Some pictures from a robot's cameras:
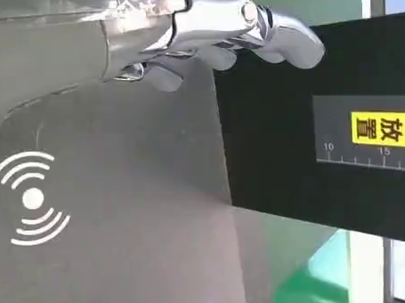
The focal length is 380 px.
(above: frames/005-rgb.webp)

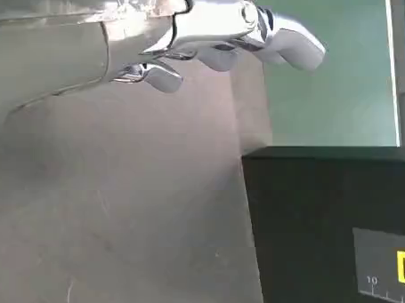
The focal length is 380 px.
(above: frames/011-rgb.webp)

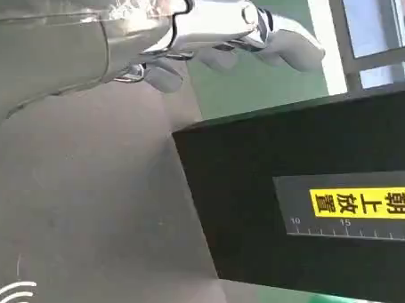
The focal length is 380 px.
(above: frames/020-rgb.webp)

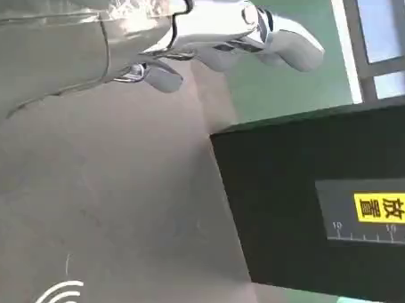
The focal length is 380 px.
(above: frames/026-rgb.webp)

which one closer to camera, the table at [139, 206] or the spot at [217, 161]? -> table at [139, 206]
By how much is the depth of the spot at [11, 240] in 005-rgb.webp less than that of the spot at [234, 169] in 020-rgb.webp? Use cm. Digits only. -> 8.1
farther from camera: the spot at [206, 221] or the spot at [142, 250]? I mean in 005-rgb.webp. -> spot at [206, 221]
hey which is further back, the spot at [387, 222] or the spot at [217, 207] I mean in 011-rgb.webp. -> spot at [217, 207]
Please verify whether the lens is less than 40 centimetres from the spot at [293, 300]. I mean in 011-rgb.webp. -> Yep.
